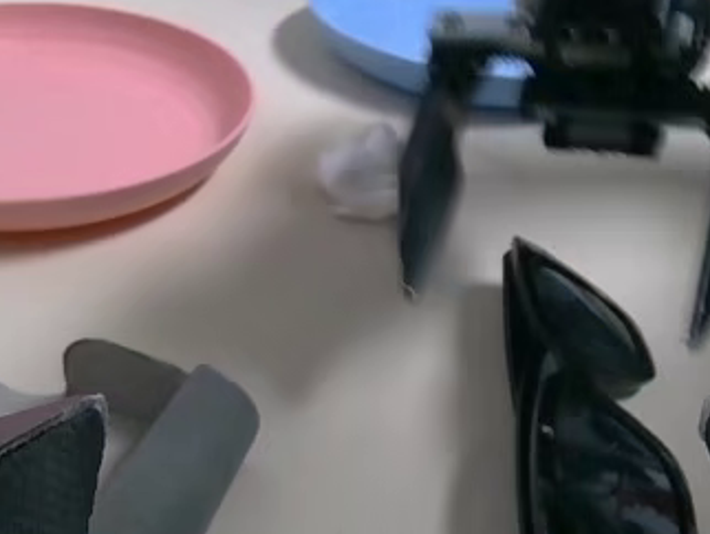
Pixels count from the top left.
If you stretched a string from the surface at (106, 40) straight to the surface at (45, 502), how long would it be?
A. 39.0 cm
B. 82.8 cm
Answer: A.
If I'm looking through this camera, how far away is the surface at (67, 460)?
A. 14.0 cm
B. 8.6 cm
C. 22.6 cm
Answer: B.
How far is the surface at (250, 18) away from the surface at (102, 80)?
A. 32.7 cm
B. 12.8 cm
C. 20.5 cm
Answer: B.
